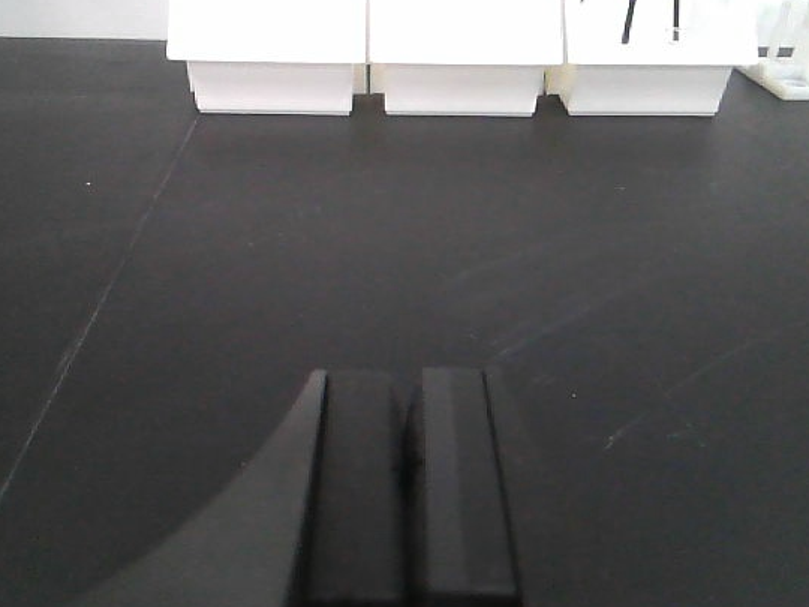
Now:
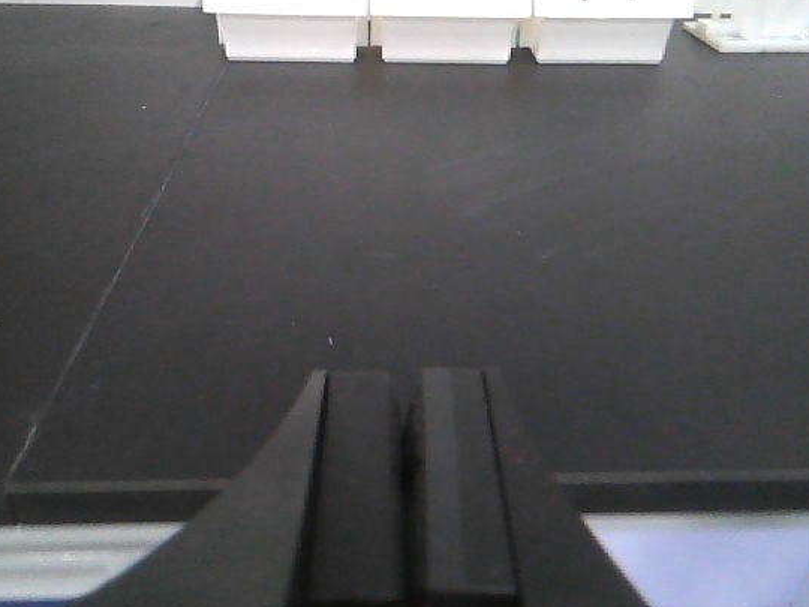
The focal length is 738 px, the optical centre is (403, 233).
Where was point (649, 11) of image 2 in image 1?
[702, 58]
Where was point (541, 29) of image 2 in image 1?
[574, 76]
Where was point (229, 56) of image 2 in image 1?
[201, 107]
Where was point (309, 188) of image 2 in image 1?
[289, 313]
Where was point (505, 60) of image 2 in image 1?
[530, 112]
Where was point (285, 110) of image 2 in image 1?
[264, 186]
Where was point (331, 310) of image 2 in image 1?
hidden
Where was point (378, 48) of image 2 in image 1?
[379, 97]
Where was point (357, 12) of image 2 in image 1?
[353, 60]
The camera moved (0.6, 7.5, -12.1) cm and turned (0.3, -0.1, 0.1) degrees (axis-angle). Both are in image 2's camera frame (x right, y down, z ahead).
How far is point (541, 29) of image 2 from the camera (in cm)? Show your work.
Same point in image 1: (574, 76)
Lens distortion: small
Corrected for the turn = (574, 76) rotated by (-0.3, 0.1, -0.1) degrees = (575, 80)
Disparity in y = 80 - 29 = 51 px
Pixels from centre = 80 - 233 = -153 px
Depth = (focal length * move down - pixels from centre * move ahead) / disparity = (738 * 7.5 - (-153) * (-12.1)) / 51 = (5535 - 1851.3) / 51 = 3683.7 / 51 = 72.2 cm
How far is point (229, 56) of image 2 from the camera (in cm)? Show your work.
Same point in image 1: (201, 107)
Lens distortion: small
Corrected for the turn = (201, 107) rotated by (-0.3, 0.1, -0.1) degrees = (202, 111)
Disparity in y = 111 - 56 = 55 px
Pixels from centre = 111 - 233 = -122 px
Depth = (focal length * move down - pixels from centre * move ahead) / disparity = (738 * 7.5 - (-122) * (-12.1)) / 55 = (5535 - 1476.2) / 55 = 4058.8 / 55 = 73.8 cm
